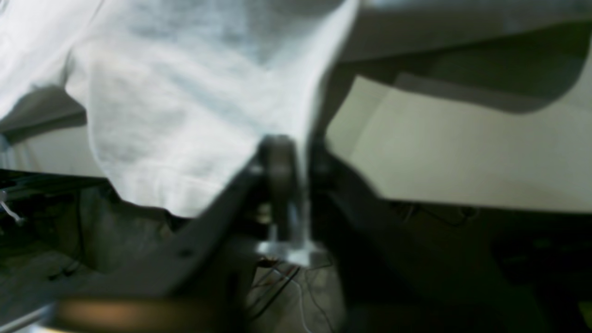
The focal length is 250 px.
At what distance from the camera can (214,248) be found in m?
0.06

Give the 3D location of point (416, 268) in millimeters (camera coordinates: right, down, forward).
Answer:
(26, 22, 55)

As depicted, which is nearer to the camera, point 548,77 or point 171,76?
point 548,77

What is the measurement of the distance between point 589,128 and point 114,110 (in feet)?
0.81

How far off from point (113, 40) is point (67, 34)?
0.10 m

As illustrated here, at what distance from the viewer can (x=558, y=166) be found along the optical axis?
0.317 ft

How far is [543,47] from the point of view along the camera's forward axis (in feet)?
0.31

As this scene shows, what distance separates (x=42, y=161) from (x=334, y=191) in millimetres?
429

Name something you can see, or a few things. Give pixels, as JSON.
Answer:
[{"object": "table", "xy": [439, 152]}, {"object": "t-shirt", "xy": [185, 106]}]

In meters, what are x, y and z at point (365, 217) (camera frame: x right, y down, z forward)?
(0.019, 0.014, 0.070)

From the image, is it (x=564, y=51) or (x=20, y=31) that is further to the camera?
(x=20, y=31)

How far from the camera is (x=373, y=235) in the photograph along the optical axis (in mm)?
65

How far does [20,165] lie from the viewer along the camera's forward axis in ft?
1.23

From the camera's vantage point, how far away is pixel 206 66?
0.15 meters

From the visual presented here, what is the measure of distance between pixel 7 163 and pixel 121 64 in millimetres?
423

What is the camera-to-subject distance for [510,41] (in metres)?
0.10

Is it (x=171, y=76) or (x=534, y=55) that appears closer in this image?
(x=534, y=55)

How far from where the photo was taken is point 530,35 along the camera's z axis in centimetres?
9.5
